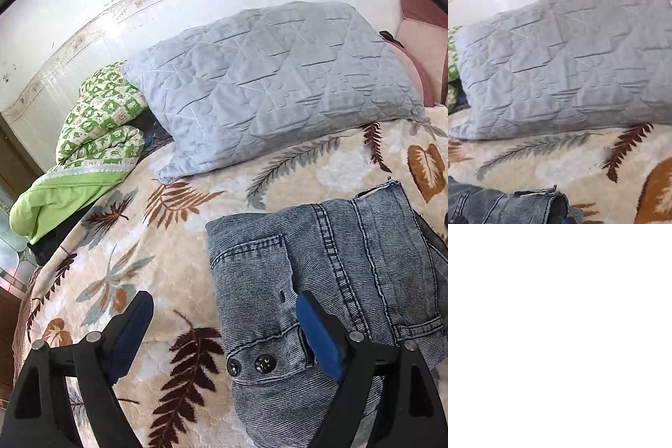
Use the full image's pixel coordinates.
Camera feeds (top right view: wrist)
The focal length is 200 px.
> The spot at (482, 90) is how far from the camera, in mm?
The camera is 430mm from the spot at (482, 90).
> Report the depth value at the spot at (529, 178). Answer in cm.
Approximately 30.5cm.
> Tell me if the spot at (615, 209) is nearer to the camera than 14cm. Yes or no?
No
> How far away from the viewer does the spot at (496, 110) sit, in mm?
Depth: 400mm.
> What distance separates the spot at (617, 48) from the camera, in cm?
39.4cm, roughly.
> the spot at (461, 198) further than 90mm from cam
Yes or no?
Yes
